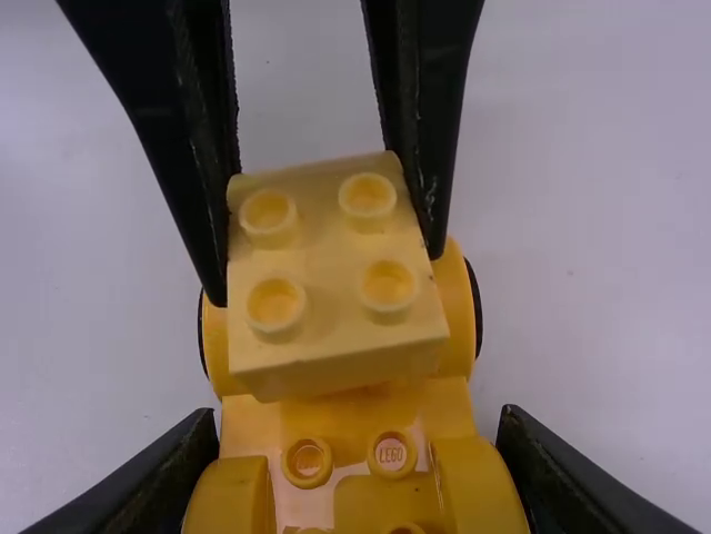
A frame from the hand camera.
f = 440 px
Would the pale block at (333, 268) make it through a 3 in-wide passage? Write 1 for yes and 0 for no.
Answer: 1
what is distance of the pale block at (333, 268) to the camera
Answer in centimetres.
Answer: 7 cm from the camera.
